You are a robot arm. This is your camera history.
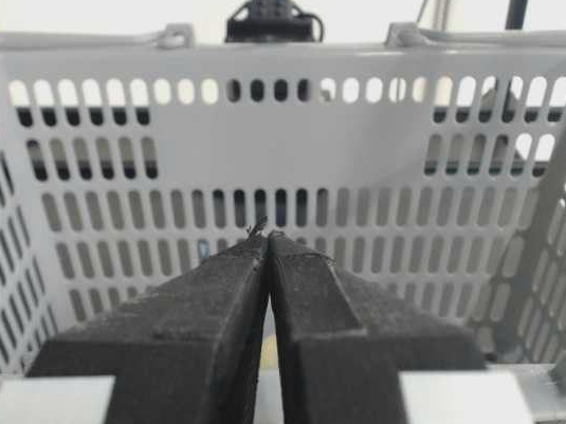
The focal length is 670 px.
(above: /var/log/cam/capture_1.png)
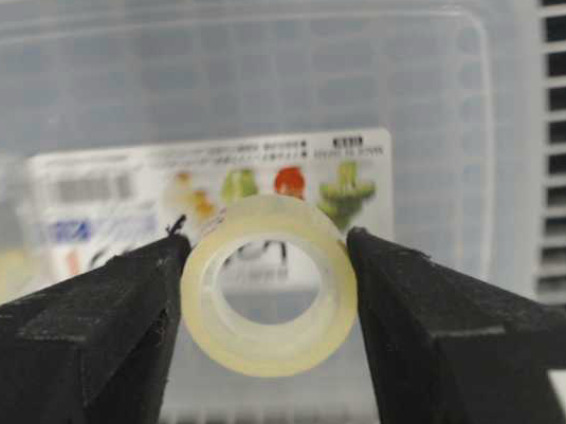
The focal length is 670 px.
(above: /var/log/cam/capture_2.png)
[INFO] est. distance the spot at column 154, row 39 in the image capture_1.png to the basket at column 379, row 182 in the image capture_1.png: 19.7cm
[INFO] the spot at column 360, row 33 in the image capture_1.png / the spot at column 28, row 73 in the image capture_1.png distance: 104.7cm
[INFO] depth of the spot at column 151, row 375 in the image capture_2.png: 13.2cm
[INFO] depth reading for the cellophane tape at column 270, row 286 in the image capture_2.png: 22.8cm
